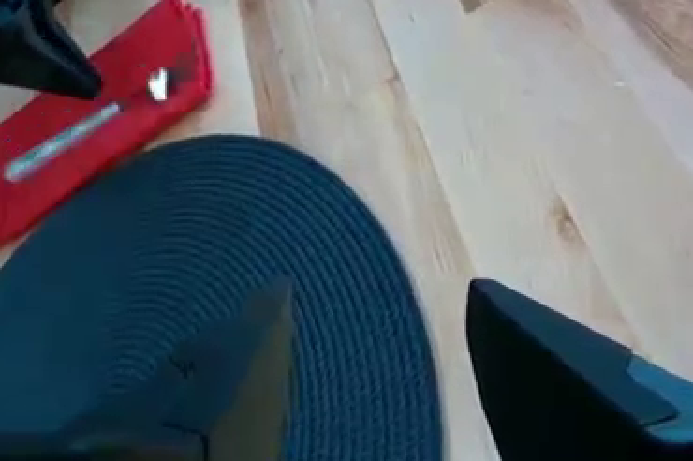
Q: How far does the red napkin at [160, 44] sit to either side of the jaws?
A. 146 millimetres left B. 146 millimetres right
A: A. 146 millimetres left
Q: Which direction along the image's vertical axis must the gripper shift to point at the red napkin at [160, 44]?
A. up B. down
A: A. up
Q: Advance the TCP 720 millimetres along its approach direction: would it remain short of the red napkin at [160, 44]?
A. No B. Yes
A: A. No
